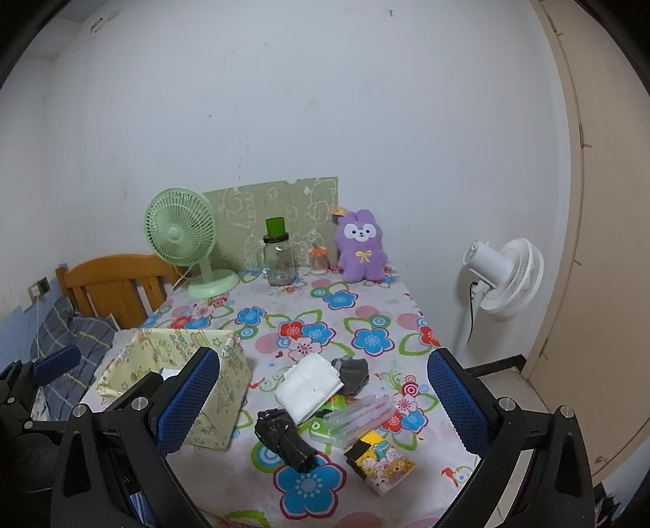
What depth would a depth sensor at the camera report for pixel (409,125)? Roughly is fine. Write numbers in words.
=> Sixty-four centimetres
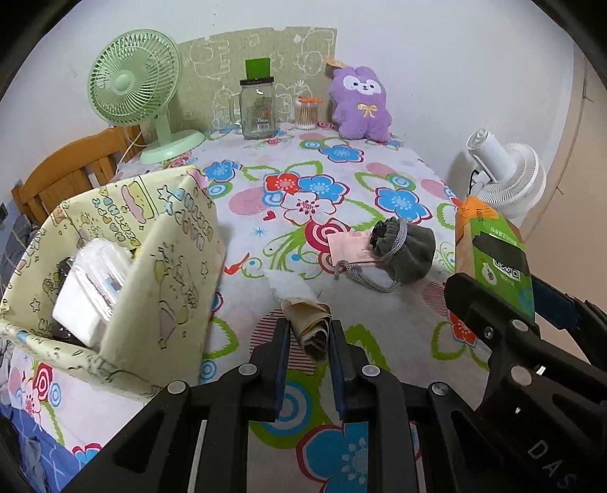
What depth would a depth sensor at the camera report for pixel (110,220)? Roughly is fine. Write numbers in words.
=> Sixteen centimetres
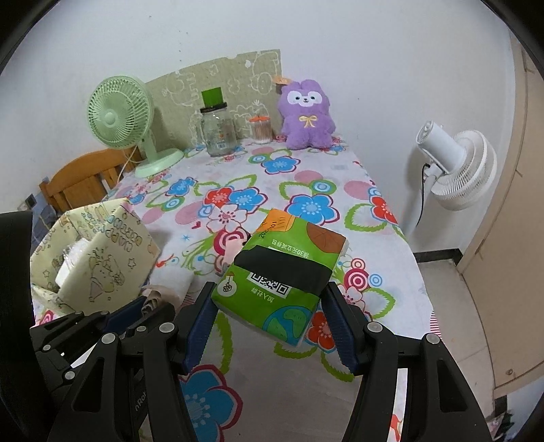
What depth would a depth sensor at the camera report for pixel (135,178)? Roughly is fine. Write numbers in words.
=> Fifty-three centimetres
